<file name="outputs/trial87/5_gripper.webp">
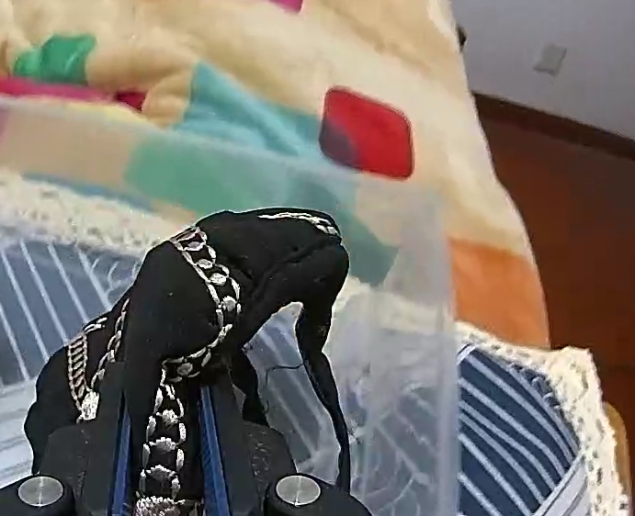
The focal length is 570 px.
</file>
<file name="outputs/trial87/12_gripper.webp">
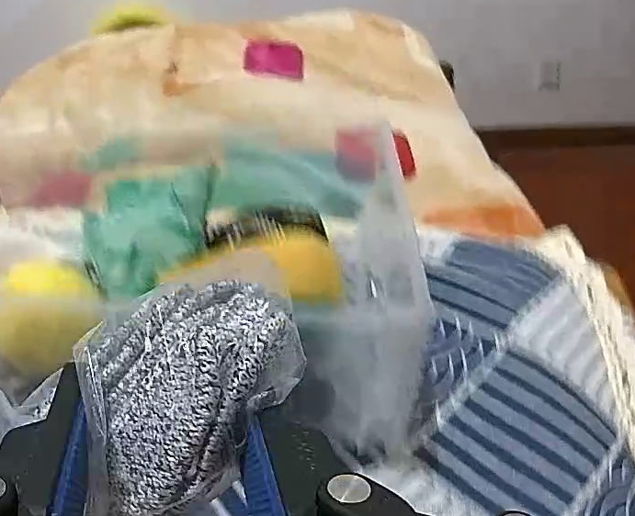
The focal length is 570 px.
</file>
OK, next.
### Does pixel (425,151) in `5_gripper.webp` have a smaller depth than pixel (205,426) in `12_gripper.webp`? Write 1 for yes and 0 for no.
0

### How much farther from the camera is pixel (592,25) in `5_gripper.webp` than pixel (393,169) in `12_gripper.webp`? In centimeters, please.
123.2cm

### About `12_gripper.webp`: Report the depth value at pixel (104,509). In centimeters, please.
9.6cm

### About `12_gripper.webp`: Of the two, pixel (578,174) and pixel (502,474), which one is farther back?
pixel (578,174)

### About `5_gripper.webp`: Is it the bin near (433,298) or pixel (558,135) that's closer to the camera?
the bin near (433,298)

